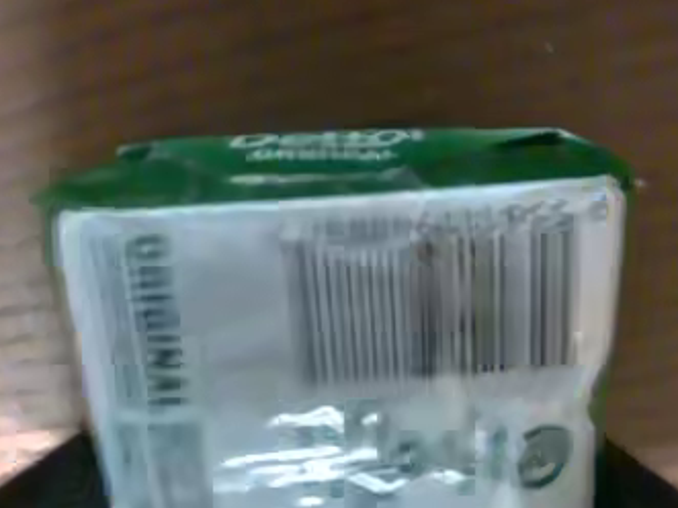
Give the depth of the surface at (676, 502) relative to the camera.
Roughly 72 millimetres.

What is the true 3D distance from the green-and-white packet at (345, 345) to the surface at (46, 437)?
Roughly 61 millimetres.

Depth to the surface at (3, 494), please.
Roughly 71 millimetres.

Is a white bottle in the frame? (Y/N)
N.

